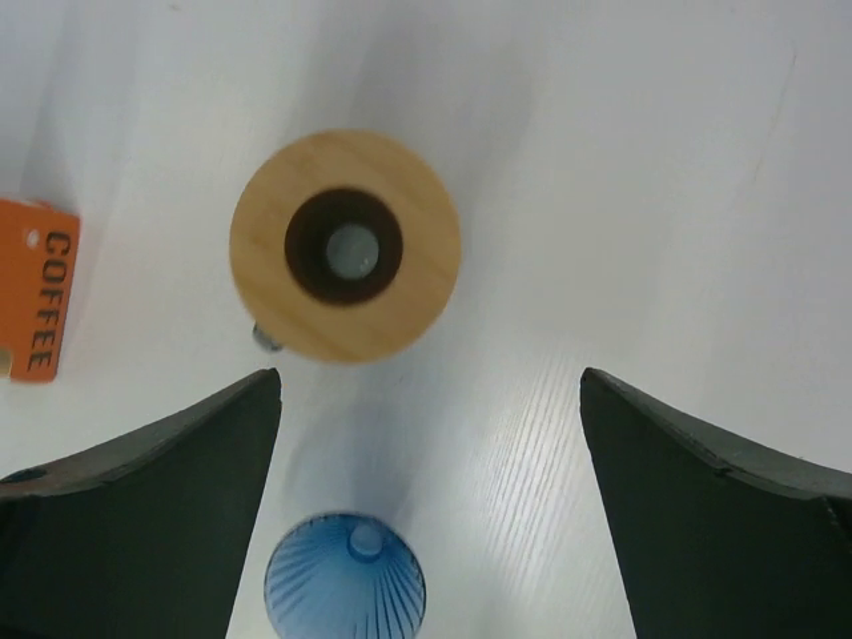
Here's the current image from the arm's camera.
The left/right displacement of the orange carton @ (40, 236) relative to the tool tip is twenty-six centimetres to the left.
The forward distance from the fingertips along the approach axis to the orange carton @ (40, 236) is eighteen centimetres.
